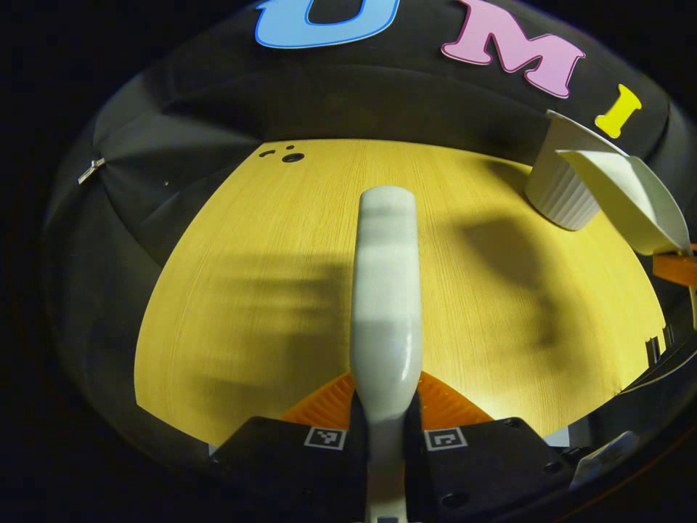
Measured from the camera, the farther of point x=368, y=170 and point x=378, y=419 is point x=368, y=170.
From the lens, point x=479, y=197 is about 36.1 cm away.
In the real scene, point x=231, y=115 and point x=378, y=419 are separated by 67.5 cm, point to point.
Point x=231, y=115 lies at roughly 41.7 cm from the camera.
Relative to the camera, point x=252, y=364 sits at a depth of 20.0 cm.
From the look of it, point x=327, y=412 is 8.6 cm from the camera.
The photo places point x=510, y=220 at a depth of 32.3 cm.
